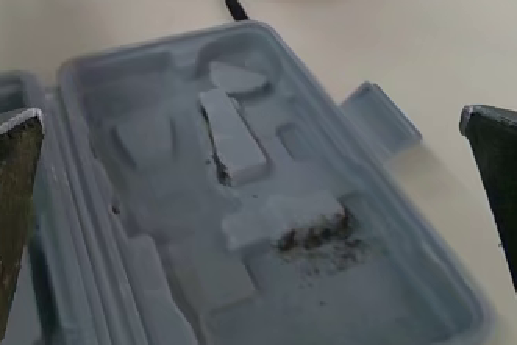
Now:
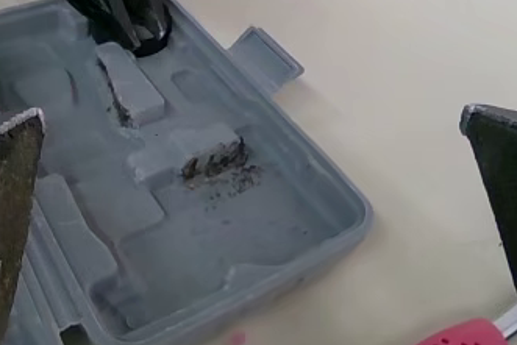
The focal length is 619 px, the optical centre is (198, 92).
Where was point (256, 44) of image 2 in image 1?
[371, 102]
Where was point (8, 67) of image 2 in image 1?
[113, 110]
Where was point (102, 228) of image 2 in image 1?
[187, 298]
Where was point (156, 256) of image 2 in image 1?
[241, 338]
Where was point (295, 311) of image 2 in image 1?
out of view
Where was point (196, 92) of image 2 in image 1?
[302, 152]
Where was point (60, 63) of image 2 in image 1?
[164, 108]
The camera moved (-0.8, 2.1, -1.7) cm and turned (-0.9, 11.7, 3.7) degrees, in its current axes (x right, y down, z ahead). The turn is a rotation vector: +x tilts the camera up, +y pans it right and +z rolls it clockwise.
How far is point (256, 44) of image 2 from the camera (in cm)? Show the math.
Match in image 1: (371, 102)
Lens distortion: small
Corrected for the turn = (371, 102) rotated by (0.9, -11.7, -3.7) degrees = (240, 85)
Parallax in y = 85 - 44 = 41 px
Pixels from centre = 85 - 92 = -7 px
Depth = (focal length * move down - pixels from centre * move ahead) / parallax = (619 * 2.1 - (-7) * (-1.7)) / 41 = (1299.9 - 11.9) / 41 = 1288 / 41 = 31.4 cm
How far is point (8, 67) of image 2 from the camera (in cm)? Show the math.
Match in image 1: (113, 110)
Lens distortion: small
Corrected for the turn = (113, 110) rotated by (0.9, -11.7, -3.7) degrees = (-20, 111)
Parallax in y = 111 - 67 = 44 px
Pixels from centre = 111 - 92 = 19 px
Depth = (focal length * move down - pixels from centre * move ahead) / parallax = (619 * 2.1 - 19 * (-1.7)) / 44 = (1299.9 - (-32.3)) / 44 = 1332.2 / 44 = 30.3 cm
